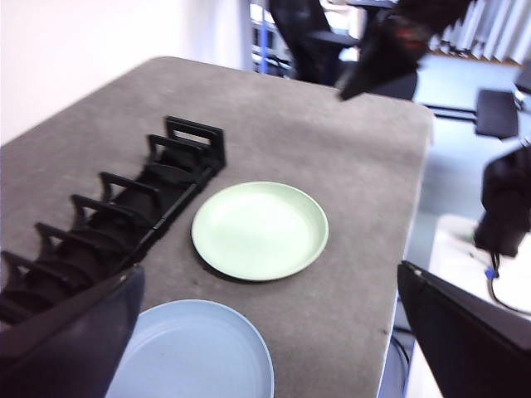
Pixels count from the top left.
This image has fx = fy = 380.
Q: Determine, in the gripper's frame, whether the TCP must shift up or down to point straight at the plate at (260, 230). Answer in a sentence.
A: For pointing at the plate at (260, 230), the required vertical shift in the gripper's frame is down.
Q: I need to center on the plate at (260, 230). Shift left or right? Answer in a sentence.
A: Relative to the gripper, the plate at (260, 230) is on the left.
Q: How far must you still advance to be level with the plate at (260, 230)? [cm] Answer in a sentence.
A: The approach depth from the fingertips to the plate at (260, 230) is about 41.2 centimeters.
